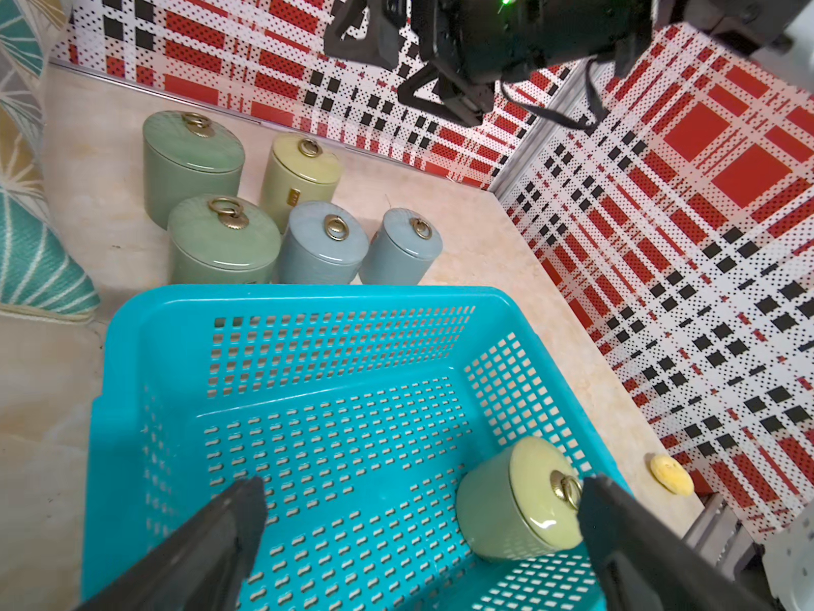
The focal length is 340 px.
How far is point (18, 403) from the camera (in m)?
0.219
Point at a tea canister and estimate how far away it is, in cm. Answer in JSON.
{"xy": [193, 151], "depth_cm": 30.5}
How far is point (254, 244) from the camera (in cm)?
27.8
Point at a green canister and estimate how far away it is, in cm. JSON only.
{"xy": [227, 238], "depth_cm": 26.6}
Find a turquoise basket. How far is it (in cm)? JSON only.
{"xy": [352, 393], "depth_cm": 34.5}
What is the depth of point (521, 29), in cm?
21.4
